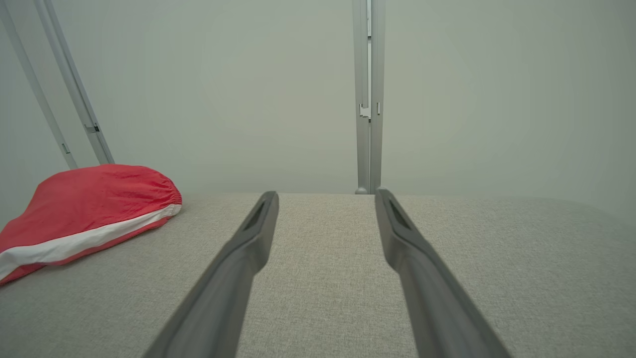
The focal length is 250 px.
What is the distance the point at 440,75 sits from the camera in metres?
0.628

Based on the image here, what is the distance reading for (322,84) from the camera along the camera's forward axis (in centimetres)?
68.8

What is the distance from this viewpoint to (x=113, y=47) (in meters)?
0.756

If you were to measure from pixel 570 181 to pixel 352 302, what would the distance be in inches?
31.54

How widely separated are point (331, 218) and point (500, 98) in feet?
1.867

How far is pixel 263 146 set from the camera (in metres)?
0.797

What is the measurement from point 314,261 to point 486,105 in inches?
24.67

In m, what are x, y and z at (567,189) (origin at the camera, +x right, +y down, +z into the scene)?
(0.712, 0.032, 0.673)

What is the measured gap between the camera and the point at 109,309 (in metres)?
0.270

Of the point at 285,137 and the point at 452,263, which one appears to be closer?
the point at 452,263

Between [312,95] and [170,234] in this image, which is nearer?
[170,234]

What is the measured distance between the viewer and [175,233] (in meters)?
0.393

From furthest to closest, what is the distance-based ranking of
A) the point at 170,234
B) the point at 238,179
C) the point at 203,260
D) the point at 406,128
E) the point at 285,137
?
the point at 238,179
the point at 285,137
the point at 406,128
the point at 170,234
the point at 203,260

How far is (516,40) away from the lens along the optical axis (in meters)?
0.567

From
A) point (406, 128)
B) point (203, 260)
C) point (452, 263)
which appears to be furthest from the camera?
point (406, 128)

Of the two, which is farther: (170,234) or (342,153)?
(342,153)

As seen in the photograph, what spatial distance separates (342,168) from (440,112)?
0.317 metres

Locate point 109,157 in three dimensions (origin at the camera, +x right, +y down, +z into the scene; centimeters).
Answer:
(-81.2, -8.1, 93.2)

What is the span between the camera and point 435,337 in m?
0.057

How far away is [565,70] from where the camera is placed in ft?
1.869

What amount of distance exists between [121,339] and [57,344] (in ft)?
0.244

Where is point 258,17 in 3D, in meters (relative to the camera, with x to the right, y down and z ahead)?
(-0.159, -0.431, 0.647)

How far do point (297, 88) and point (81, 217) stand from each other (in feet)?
1.827
